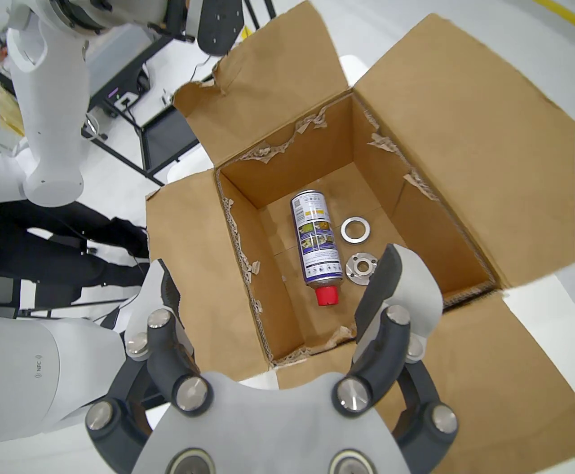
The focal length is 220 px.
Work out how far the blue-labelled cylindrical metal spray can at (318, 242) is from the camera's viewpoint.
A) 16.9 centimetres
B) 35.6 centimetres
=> B)
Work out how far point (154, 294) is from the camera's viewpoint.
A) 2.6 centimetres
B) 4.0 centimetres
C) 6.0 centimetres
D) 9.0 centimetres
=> D)
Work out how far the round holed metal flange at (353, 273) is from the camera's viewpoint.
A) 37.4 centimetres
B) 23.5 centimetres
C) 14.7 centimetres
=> A)
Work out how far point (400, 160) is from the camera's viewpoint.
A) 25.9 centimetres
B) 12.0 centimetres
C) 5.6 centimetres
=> A)
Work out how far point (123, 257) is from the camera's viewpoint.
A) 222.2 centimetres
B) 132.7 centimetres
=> B)
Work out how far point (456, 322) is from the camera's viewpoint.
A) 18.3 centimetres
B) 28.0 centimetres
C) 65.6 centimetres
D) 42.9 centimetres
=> A)
